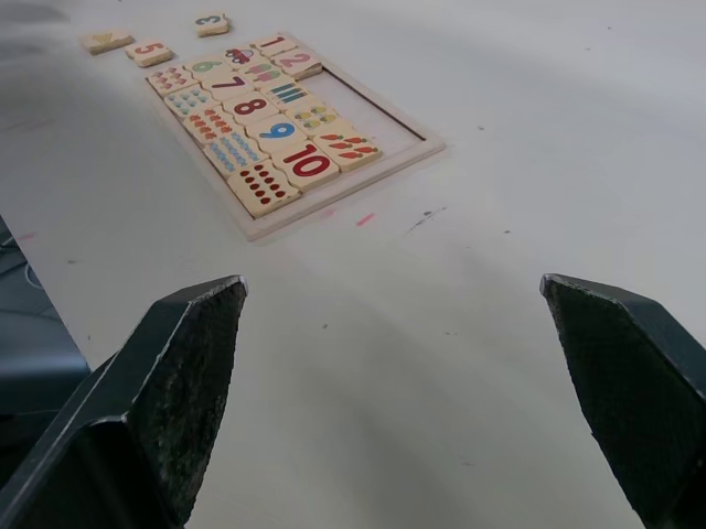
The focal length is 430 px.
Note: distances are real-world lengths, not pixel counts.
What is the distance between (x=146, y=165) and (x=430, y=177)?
16.4 cm

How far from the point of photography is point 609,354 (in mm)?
76

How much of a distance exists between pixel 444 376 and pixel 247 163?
15.8 cm

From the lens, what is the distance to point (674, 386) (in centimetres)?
6.1

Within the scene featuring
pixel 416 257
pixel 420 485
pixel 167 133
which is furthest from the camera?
pixel 167 133

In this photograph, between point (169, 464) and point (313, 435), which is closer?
point (169, 464)

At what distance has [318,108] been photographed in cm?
27.5

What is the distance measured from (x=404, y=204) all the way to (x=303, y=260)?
0.06m

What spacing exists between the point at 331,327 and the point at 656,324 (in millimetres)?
121

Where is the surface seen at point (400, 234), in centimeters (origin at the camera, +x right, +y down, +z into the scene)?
(2.3, -1.2, 20.7)

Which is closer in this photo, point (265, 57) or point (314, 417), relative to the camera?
point (314, 417)

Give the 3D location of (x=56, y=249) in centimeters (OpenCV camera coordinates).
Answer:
(-14.6, -0.5, 20.8)

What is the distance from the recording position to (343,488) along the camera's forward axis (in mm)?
134

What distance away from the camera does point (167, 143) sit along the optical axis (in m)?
0.26

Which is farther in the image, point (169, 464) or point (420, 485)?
point (420, 485)

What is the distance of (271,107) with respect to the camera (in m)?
0.28

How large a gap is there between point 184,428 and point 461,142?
0.23 meters

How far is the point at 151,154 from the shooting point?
256 millimetres

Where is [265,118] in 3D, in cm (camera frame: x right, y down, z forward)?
(-5.6, -8.9, 26.9)

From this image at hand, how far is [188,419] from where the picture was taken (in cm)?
6.9

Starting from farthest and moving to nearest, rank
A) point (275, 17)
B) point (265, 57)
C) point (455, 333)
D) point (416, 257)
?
point (275, 17) > point (265, 57) > point (416, 257) > point (455, 333)

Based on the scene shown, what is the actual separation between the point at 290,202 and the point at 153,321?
157 millimetres

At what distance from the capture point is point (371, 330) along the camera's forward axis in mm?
172
